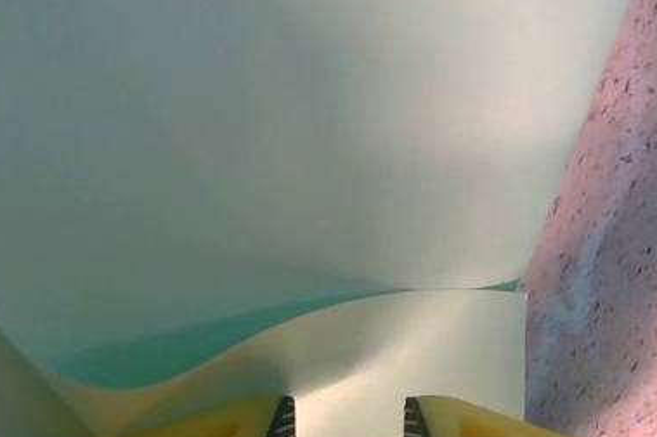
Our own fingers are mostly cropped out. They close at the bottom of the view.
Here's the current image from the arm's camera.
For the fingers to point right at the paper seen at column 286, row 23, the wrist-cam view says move up.
